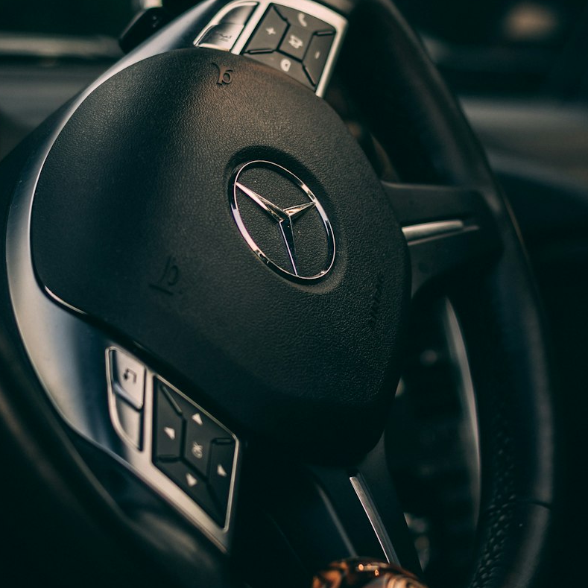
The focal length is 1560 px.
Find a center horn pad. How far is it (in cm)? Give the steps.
Position in the image: (231, 245)
Opposite edges: (94, 93), (383, 419)
Span in pixels = √((383 - 94)² + (419 - 93)²) = 436 px
Real span ≈ 16.6 cm
Depth = focal length × real span / span in pixels = 1560 × 16.6 / 436 = 59.4 cm
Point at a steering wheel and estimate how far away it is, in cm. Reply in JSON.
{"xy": [196, 250], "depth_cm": 57.8}
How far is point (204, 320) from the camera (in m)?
0.566
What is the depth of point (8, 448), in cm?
48.0
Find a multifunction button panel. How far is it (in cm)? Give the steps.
Position in the image: (174, 442)
Opposite edges: (107, 350), (230, 522)
Span in pixels = √((230 - 107)² + (522 - 350)²) = 211 px
Real span ≈ 7.4 cm
Depth = focal length × real span / span in pixels = 1560 × 7.4 / 211 = 54.7 cm
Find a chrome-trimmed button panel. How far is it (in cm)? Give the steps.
Position in the image: (288, 27)
Opposite edges: (212, 17), (338, 48)
Span in pixels = √((338 - 212)² + (48 - 17)²) = 130 px
Real span ≈ 5.7 cm
Depth = focal length × real span / span in pixels = 1560 × 5.7 / 130 = 68.4 cm
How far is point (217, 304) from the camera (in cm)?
57.1
